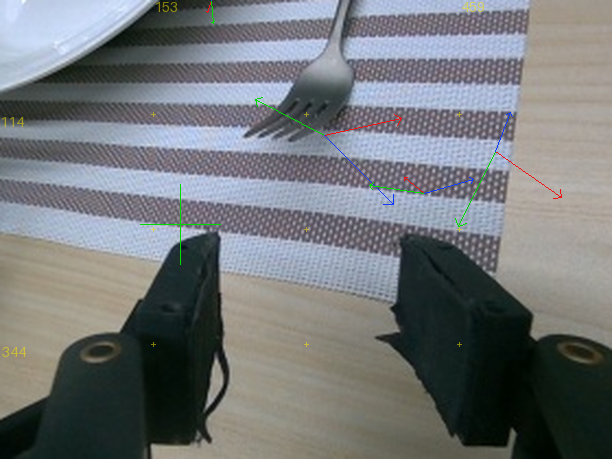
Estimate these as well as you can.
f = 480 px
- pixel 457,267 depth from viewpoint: 3 inches
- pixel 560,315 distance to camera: 5 inches
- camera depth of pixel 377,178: 6 inches
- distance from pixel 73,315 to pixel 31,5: 8 inches
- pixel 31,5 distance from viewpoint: 10 inches
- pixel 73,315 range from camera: 7 inches
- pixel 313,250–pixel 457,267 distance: 3 inches
